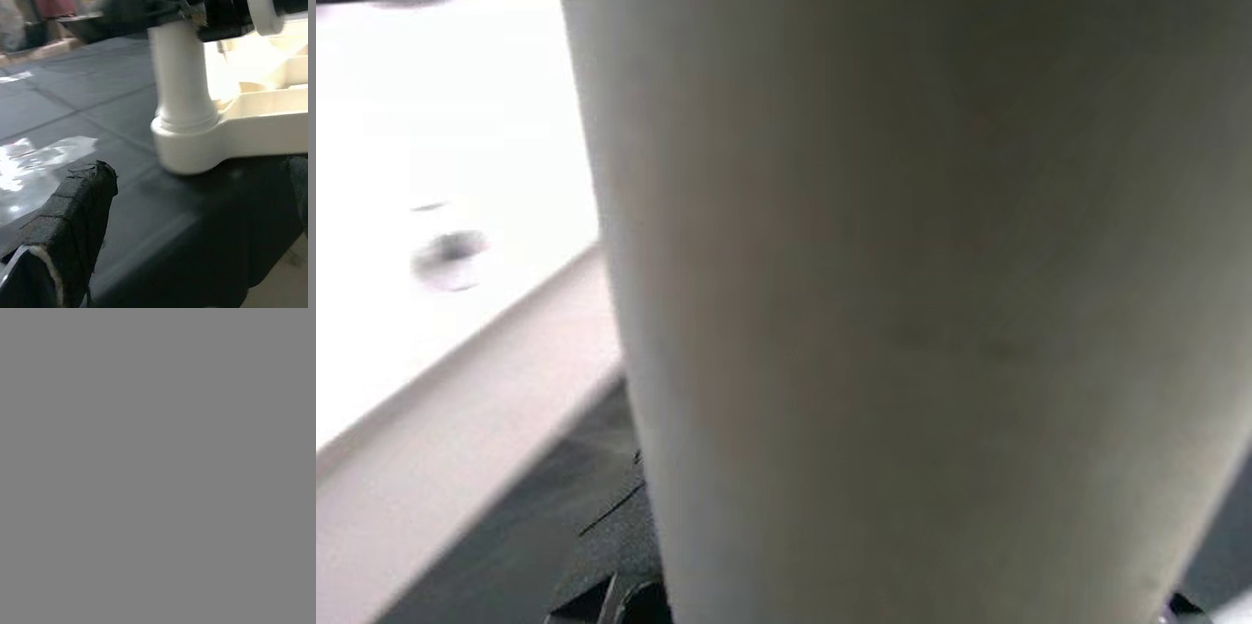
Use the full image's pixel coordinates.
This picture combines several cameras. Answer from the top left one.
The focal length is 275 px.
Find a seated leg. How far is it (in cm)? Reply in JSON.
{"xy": [183, 112], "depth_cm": 20.7}
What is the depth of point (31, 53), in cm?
113.9
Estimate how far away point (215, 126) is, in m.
0.215
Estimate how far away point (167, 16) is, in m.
0.159
